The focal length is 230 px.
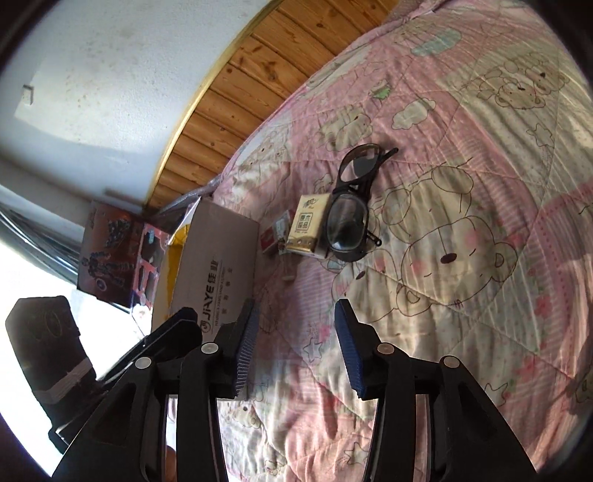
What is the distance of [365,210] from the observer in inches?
8.64

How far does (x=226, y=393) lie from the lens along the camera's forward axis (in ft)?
0.213

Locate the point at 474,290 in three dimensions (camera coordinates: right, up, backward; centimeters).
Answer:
(13.3, -3.2, -12.7)

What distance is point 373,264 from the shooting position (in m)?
0.207

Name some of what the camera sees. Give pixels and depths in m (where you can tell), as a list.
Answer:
- glasses (352,211)
- tissue pack (307,226): 0.266 m

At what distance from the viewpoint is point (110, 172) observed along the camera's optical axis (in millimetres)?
685

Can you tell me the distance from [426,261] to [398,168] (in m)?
0.109

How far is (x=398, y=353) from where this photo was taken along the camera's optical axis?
70 millimetres

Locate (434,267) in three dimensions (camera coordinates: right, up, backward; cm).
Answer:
(11.4, -1.8, -15.9)

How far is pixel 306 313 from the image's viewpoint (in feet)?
0.827

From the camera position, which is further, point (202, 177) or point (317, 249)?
point (202, 177)

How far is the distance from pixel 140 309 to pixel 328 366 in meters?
0.950

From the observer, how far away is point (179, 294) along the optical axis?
0.273 m

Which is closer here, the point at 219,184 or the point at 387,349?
the point at 387,349

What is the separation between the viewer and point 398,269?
18.5 centimetres

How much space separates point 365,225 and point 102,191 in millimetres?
1132

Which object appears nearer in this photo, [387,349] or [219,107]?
[387,349]

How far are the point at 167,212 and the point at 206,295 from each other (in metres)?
0.749
